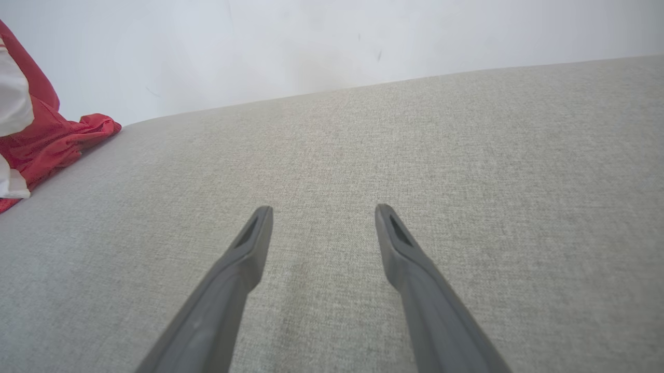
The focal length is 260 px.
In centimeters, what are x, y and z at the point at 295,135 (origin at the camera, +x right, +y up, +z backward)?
(-3.8, 7.1, -25.1)

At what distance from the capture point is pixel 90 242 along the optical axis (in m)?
0.202

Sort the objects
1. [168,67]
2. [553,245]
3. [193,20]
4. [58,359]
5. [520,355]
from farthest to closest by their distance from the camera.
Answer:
1. [168,67]
2. [193,20]
3. [58,359]
4. [553,245]
5. [520,355]

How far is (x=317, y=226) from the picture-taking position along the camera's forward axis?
0.520 feet

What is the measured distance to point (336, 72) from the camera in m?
0.511

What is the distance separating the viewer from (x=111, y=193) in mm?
252

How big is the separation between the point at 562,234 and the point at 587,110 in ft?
0.439

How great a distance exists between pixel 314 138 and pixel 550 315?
20.5 cm

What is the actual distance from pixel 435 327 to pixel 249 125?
29.1 centimetres

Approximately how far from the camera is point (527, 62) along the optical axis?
1.379 feet

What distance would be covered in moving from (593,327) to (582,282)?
0.019 metres

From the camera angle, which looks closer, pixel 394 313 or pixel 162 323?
pixel 394 313

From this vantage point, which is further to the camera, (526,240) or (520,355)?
(526,240)

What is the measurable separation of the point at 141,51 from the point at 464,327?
31.76 inches

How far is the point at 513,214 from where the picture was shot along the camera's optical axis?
0.435 ft

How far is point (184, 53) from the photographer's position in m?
0.555

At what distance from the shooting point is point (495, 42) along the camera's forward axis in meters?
0.415

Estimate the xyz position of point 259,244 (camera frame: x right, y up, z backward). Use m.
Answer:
(-0.027, -0.014, -0.091)

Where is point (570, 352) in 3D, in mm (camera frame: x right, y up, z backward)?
(89, -55, -90)

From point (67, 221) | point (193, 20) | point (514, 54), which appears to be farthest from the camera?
point (193, 20)

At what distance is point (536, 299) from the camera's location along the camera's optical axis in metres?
0.104

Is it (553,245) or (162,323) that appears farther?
(162,323)

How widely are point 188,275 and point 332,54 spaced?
48.4 centimetres
